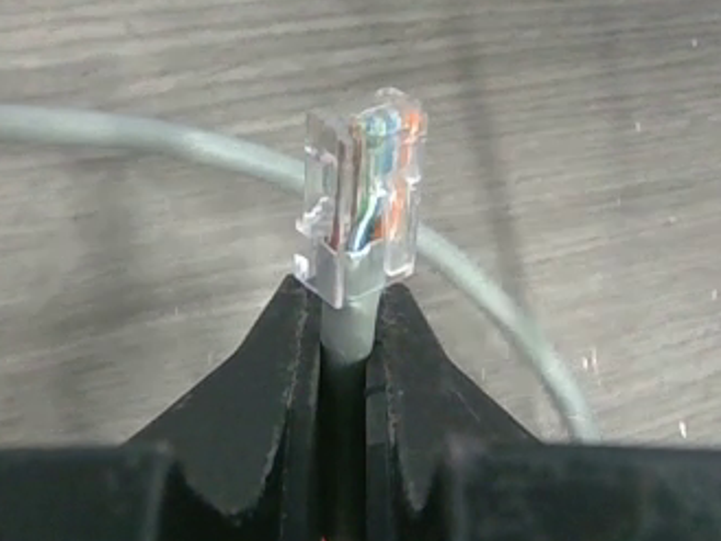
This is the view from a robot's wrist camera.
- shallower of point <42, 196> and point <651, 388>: Point <42, 196>.
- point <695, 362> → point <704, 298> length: 1.7 cm.
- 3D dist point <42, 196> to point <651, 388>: 15.3 cm.
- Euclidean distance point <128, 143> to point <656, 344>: 14.0 cm.
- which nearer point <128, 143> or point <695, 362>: Point <128, 143>.
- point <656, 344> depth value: 24.2 cm.
